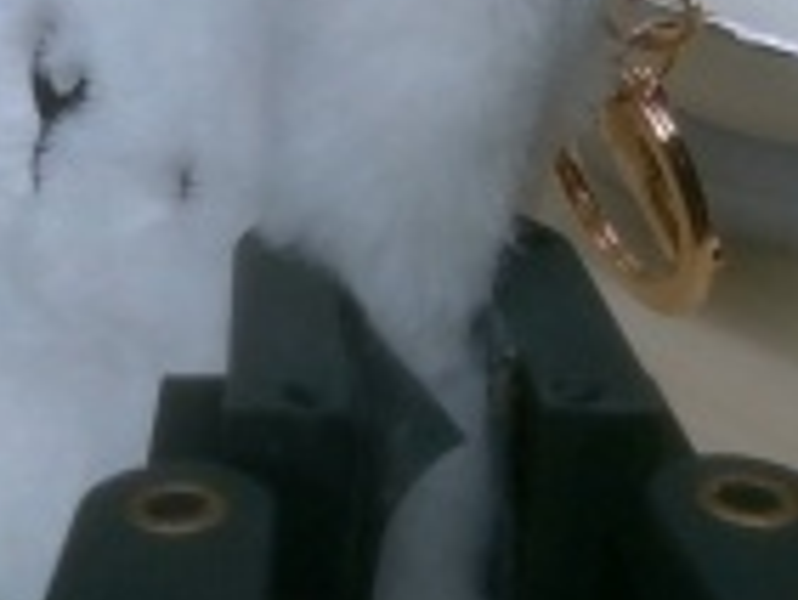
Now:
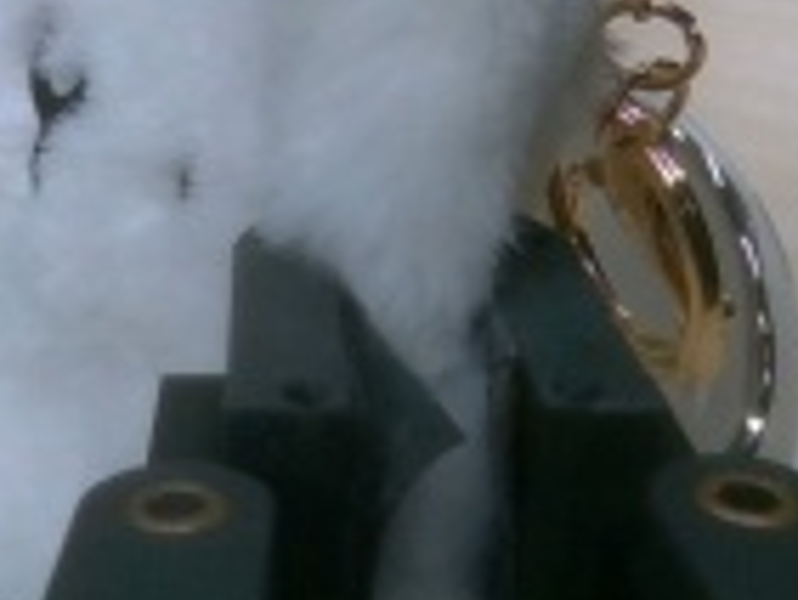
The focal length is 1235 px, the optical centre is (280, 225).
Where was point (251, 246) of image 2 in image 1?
moved
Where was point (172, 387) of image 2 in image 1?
on the gripper
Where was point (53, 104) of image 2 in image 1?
moved
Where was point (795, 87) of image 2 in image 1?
out of view
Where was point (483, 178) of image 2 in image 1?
moved
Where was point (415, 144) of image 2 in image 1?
moved
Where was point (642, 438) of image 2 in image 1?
on the gripper
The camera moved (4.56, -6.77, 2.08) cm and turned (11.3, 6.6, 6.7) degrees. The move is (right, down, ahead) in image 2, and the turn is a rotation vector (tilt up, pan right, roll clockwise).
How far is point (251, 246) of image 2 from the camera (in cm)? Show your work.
Same point in image 1: it moved, so can't triangulate
Depth: about 9.6 cm
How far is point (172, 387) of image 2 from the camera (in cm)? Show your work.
Same point in image 1: it moves with the camera, so can't triangulate
Depth: about 8.8 cm
